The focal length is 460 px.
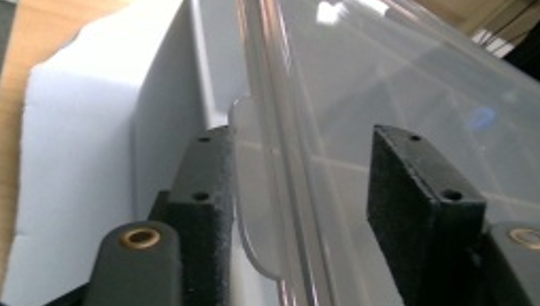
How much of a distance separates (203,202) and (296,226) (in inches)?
0.87

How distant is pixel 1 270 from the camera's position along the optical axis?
0.16 metres

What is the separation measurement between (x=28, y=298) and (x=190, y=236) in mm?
102

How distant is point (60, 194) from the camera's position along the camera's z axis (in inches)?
6.84

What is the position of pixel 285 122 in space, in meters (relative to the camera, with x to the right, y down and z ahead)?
(0.004, -0.007, 0.106)

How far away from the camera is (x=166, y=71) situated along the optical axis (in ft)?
0.57

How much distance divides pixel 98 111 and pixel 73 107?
1.1cm

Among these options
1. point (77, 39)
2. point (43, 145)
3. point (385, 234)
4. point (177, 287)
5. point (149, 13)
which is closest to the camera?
point (177, 287)

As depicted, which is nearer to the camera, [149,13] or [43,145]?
[43,145]

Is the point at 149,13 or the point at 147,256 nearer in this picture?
the point at 147,256

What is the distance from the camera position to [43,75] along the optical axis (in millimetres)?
199

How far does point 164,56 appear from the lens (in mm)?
178

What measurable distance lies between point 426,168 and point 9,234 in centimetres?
15.7

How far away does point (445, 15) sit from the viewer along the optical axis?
1.89 metres

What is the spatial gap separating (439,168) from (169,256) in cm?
5.1

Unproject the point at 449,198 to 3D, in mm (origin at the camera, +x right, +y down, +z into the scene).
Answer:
(30, 8, 79)

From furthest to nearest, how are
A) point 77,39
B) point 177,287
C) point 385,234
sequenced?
point 77,39
point 385,234
point 177,287

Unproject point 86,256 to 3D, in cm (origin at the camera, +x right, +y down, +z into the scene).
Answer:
(-6.7, 3.8, 16.5)

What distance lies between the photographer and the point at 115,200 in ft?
0.60

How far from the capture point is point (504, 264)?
66 millimetres

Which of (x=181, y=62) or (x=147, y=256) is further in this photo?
(x=181, y=62)

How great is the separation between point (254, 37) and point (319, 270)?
0.235ft

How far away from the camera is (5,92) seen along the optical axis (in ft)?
0.68
